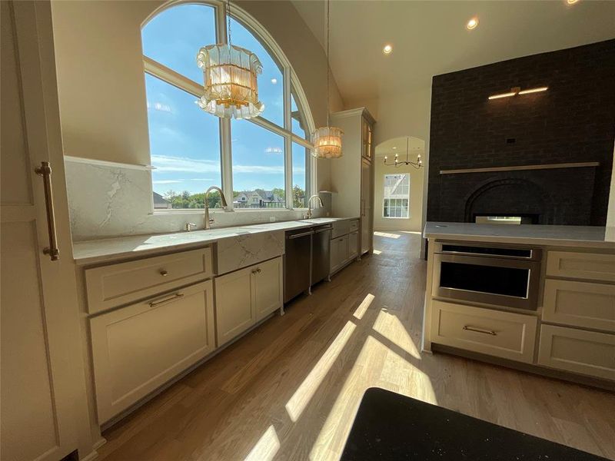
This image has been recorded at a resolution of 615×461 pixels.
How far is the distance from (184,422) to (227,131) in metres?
2.59

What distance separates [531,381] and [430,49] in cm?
516

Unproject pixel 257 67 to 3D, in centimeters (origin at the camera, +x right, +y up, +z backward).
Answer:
(-34, 112, -173)

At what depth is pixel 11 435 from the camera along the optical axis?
904mm

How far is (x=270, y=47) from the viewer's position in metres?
3.57

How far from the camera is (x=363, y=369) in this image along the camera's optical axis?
5.71 ft

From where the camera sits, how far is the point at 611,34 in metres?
3.81

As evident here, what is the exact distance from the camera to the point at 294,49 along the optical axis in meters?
3.93

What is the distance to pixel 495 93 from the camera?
4516 millimetres

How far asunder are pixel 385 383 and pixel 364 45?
5.33 m

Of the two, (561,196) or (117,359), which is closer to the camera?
(117,359)

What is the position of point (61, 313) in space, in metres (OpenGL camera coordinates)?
(-0.98, -0.33, -1.00)

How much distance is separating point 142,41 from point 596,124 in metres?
6.16

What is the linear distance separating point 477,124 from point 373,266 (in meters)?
3.27

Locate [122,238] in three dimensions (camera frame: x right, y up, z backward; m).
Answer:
(-1.27, -0.06, -1.73)

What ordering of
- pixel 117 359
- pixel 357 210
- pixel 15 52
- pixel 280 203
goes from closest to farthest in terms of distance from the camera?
pixel 15 52
pixel 117 359
pixel 280 203
pixel 357 210

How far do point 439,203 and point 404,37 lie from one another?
9.98 feet

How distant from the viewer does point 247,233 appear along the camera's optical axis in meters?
2.06

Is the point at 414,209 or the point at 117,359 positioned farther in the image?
the point at 414,209

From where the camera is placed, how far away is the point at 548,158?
425 cm

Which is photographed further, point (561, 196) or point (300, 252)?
point (561, 196)

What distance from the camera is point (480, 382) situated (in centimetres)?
161

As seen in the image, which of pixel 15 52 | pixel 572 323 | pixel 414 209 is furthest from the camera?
pixel 414 209
